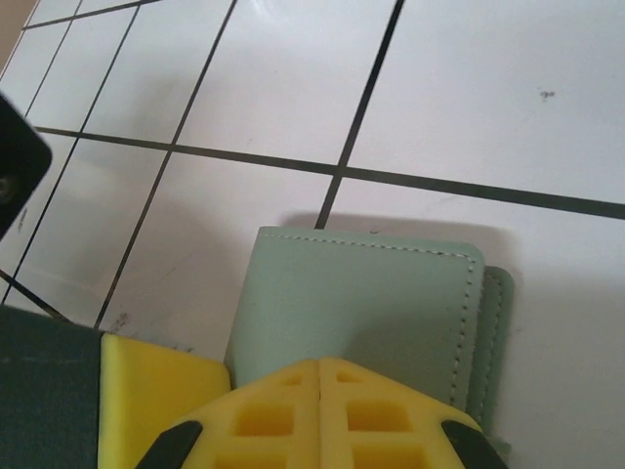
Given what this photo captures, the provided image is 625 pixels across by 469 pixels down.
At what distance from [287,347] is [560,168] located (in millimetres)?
89

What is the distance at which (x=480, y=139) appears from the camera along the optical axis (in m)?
0.115

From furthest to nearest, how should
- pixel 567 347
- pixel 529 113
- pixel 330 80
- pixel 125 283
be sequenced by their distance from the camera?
pixel 125 283 → pixel 330 80 → pixel 529 113 → pixel 567 347

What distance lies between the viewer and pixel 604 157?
0.320 feet

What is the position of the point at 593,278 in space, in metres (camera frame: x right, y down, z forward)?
(0.067, 0.010, 0.091)

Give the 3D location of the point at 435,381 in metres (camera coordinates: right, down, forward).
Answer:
(0.029, 0.033, 0.089)

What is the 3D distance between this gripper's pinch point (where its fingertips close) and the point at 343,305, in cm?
2.1

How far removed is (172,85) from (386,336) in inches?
7.15

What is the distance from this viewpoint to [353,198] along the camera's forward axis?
0.131m

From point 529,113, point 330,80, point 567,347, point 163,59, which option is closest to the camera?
point 567,347

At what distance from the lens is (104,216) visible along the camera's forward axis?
0.669ft

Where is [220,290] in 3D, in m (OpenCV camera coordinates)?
(-0.035, 0.020, 0.148)

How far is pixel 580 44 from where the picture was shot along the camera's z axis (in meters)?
0.109

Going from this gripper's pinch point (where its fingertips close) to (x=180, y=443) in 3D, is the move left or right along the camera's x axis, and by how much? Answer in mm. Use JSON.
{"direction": "left", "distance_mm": 22}

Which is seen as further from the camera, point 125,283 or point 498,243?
point 125,283

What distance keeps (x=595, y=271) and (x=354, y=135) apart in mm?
84

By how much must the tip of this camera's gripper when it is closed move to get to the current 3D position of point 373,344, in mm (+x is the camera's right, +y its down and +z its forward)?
(14, -7, 6)

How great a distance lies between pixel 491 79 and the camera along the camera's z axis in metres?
0.119

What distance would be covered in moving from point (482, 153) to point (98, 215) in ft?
0.628

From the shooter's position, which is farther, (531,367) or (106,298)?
(106,298)

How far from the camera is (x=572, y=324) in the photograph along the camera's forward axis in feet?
0.297

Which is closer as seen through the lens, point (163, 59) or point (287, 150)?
point (287, 150)

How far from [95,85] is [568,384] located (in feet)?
0.983

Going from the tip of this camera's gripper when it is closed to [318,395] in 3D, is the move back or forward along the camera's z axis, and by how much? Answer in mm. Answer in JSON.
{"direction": "back", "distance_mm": 21}

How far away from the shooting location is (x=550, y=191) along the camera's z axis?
0.333 ft

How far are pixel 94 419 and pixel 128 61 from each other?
231mm

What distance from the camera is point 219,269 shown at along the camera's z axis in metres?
0.152
